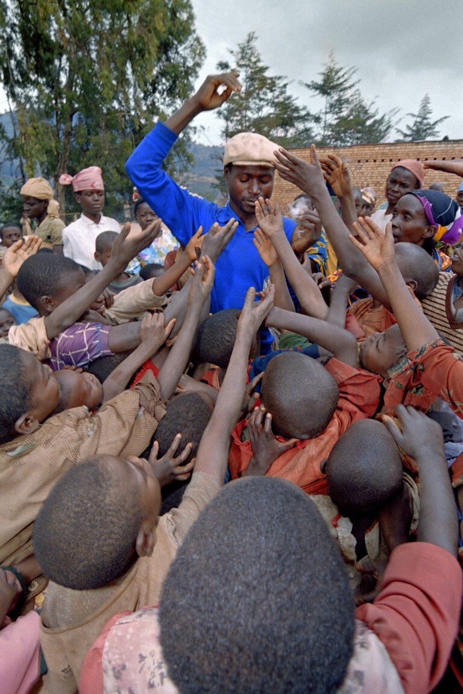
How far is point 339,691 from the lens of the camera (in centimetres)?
77

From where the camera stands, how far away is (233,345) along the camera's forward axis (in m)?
2.10

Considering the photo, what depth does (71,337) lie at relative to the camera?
2.12 metres

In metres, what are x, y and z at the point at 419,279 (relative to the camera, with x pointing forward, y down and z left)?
(2.21, -0.34, -0.94)

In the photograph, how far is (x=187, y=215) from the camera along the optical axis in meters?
2.59

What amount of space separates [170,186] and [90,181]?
2.81 m

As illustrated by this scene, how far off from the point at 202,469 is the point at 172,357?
2.07 ft

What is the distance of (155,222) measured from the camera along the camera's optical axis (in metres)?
2.17

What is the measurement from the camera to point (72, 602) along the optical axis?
1261 mm

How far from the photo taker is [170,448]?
1813 mm

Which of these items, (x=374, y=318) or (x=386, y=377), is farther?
(x=374, y=318)

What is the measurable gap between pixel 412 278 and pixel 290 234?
0.76m

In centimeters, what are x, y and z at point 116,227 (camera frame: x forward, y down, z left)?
(521, -141, 135)

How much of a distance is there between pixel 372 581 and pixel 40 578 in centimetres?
128

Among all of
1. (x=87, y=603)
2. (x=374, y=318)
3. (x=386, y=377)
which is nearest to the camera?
(x=87, y=603)

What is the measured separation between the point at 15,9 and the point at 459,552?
1787 centimetres

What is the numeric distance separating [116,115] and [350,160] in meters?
8.85

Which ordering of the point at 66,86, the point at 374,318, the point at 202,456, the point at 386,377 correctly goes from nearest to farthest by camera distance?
the point at 202,456
the point at 386,377
the point at 374,318
the point at 66,86

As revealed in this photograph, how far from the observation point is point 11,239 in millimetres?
6271

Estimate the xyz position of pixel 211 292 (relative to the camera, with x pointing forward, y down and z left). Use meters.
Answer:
(2.60, -0.32, 0.12)

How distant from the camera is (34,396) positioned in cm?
164

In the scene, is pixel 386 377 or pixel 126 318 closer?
pixel 386 377
